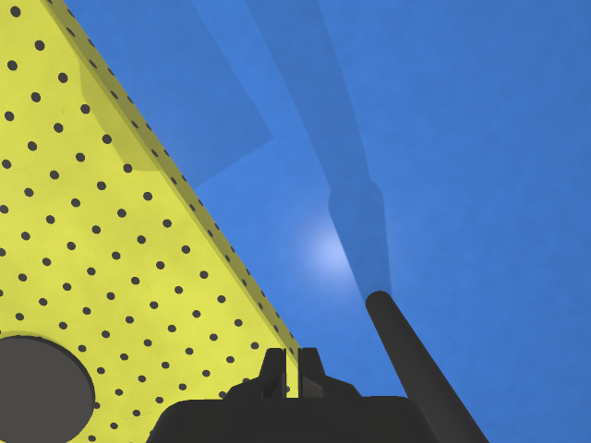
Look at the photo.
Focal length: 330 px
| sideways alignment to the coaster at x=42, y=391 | Left: 6.6 inches. |
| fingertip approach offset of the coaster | 2.5 inches. |
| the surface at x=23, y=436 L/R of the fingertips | Left. |
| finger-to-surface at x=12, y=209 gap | 7.6 inches. |
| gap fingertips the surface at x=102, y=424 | 6.8 inches. |
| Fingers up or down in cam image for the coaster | Down. |
